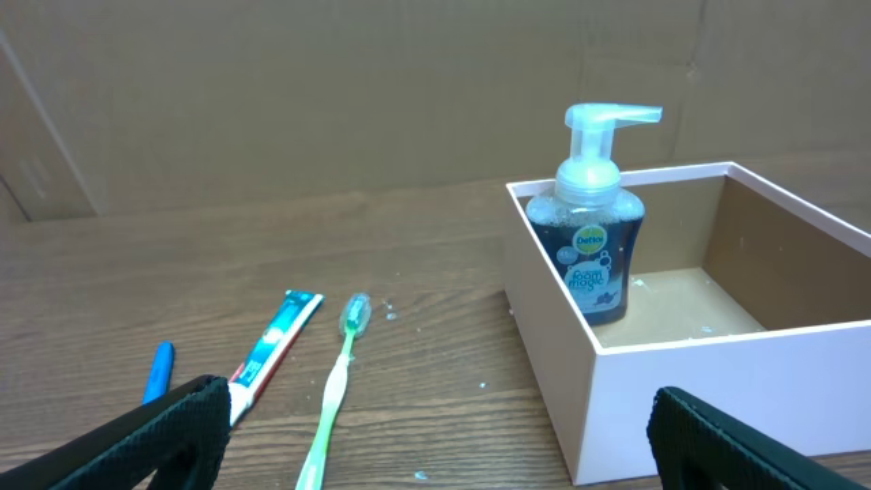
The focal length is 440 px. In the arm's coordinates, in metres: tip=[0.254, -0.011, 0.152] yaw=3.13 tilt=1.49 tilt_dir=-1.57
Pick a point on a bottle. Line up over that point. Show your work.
Bottle: at (585, 215)
Spot straight below the gripper: below the picture
Offset right in the picture ≈ 0.097 m
Offset up in the picture ≈ 0.206 m
Picture right, in the arm's axes = (cos(yaw), sin(yaw)) = (cos(3.13), sin(3.13)) = (-1.000, 0.012)
Picture up, in the arm's axes = (-sin(yaw), cos(yaw)) = (-0.012, -1.000)
Move = offset right × picture right + offset up × picture up = 0.097 × (-1.000, 0.012) + 0.206 × (-0.012, -1.000) = (-0.099, -0.205) m
Target = tip + move = (0.254, -0.011) + (-0.099, -0.205) = (0.155, -0.216) m
Distance to move = √((-0.099)² + (-0.205)²) = 0.228 m
Lined up already (within 0.02 m)? 0.228 ≥ 0.02, so no
